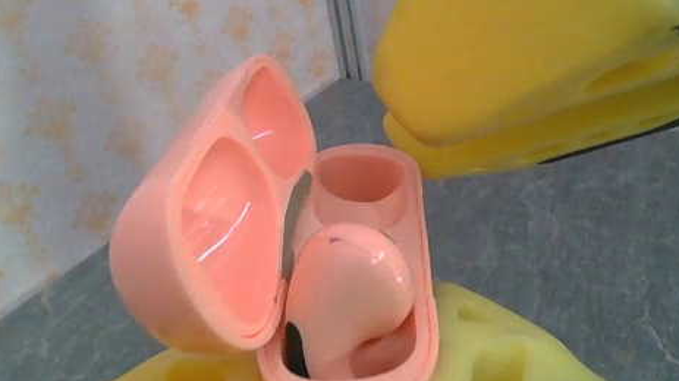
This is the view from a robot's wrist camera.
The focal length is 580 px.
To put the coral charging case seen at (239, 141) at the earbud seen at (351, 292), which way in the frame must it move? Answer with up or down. down
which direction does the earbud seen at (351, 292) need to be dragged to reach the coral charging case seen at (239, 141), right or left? left
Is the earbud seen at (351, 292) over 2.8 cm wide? no
